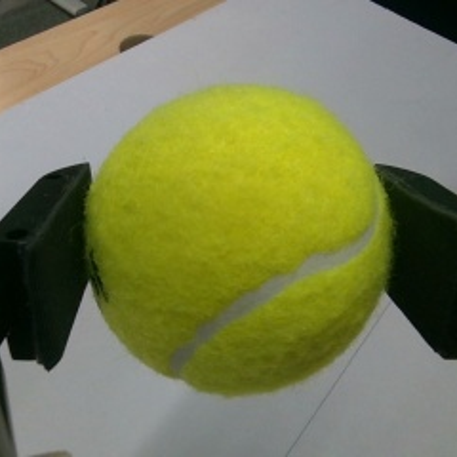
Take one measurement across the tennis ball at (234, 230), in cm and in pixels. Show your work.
True size ~ 5.2 cm
Edges: (189, 94), (286, 383)
Size in pixels = sqrt((286 - 189)**2 + (383 - 94)**2) = 305 px
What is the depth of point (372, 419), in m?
0.217
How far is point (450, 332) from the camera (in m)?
0.080
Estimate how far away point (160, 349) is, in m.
0.067
